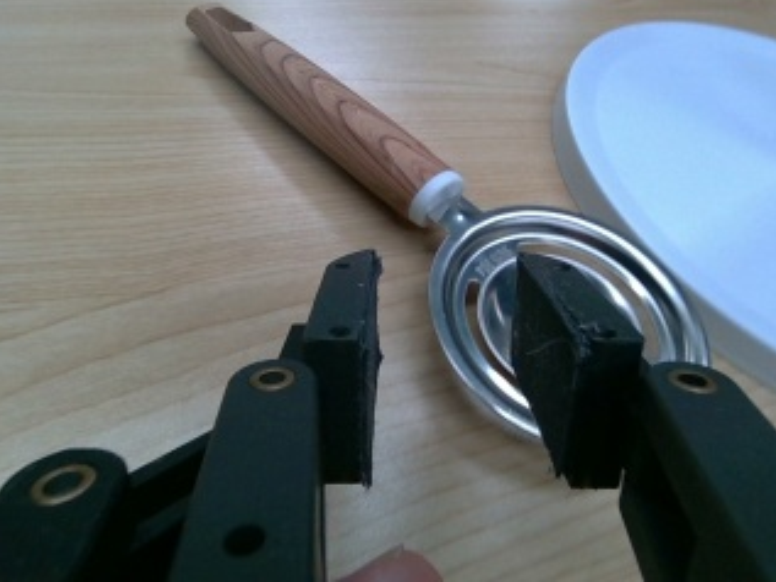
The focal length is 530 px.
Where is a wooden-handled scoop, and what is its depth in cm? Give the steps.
Pixel: (339, 121)
Opposite edges: (301, 132), (342, 84)
Size in pixels = sqrt((342 - 301)**2 + (132 - 84)**2) = 63 px
Actual size ~ 1.9 cm
Depth = focal length * actual size / size in pixels = 530 * 1.9 / 63 = 16.0 cm
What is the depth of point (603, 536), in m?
0.116
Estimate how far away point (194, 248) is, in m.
0.141
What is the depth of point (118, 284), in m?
0.131
